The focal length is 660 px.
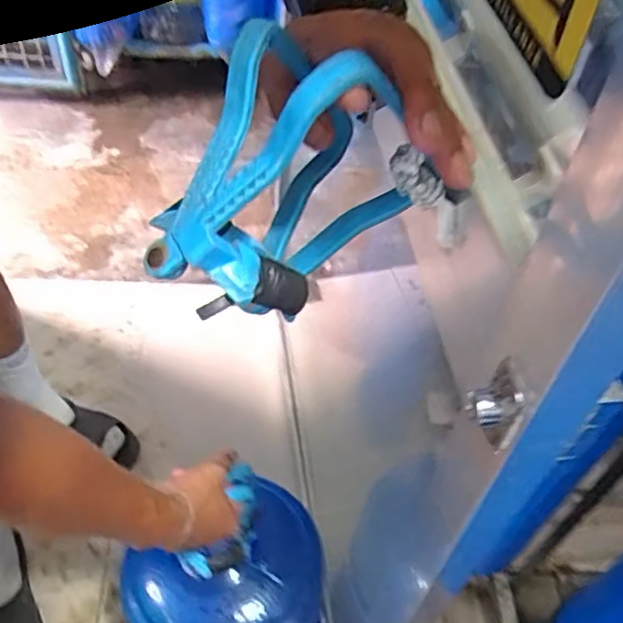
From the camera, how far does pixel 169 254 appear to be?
0.979ft

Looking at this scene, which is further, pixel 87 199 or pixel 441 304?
pixel 87 199

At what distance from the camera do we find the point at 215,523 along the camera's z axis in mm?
657

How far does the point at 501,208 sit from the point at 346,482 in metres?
0.966

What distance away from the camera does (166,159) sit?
1.882 m

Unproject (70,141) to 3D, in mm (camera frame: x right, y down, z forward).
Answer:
(-701, -493, 1913)

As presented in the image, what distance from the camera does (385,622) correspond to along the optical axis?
1030 mm

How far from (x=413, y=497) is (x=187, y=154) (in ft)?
3.945

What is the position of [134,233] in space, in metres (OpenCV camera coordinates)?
(-0.459, -0.203, 1.707)

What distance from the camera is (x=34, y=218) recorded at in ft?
5.489

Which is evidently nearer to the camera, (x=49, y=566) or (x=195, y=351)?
(x=49, y=566)

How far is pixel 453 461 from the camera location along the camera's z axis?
1.171m

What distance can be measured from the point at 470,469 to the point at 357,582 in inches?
10.68

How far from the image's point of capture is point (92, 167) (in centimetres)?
185.1

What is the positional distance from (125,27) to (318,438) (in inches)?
53.11

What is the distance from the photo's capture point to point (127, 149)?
1.903m

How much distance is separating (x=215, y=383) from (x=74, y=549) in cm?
42.6

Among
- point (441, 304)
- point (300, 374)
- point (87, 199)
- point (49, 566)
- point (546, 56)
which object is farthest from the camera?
point (87, 199)

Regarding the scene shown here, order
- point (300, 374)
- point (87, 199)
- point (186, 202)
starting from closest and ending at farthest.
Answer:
point (186, 202) < point (300, 374) < point (87, 199)

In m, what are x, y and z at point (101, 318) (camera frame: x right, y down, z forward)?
(-0.481, 0.016, 1.506)

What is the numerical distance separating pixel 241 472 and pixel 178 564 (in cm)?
17.2

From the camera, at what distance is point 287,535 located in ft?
2.768

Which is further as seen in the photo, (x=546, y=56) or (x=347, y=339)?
(x=347, y=339)
